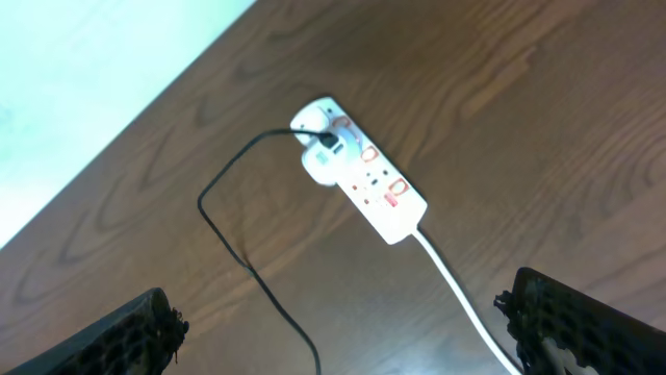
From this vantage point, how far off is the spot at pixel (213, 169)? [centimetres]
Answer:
50.1 centimetres
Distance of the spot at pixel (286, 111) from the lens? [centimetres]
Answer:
48.1 centimetres
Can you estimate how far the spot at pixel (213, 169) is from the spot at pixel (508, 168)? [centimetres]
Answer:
39.6 centimetres
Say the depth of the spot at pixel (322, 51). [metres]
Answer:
0.480 metres
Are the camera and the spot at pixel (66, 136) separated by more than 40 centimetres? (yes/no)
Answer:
yes
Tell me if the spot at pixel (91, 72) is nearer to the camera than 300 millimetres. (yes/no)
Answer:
no
